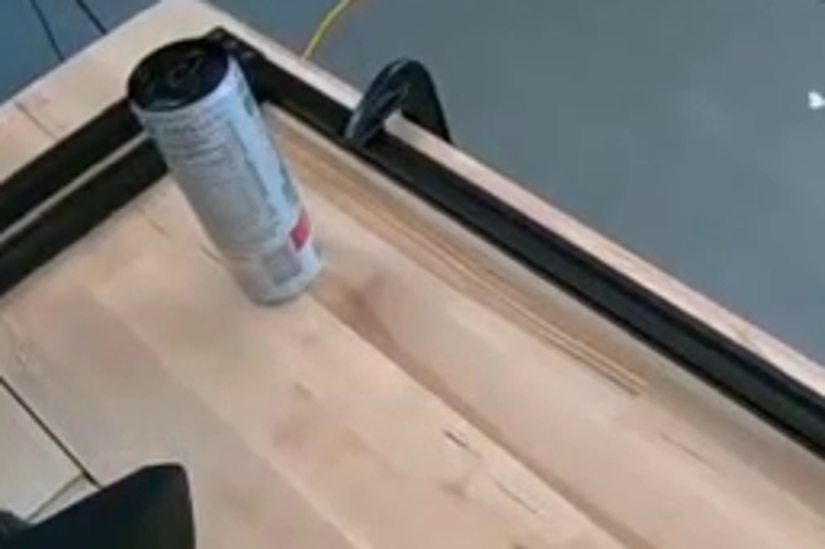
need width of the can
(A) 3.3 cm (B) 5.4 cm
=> B
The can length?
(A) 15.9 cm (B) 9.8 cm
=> A
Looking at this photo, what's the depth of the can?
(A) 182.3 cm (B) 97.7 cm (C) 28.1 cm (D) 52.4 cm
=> D
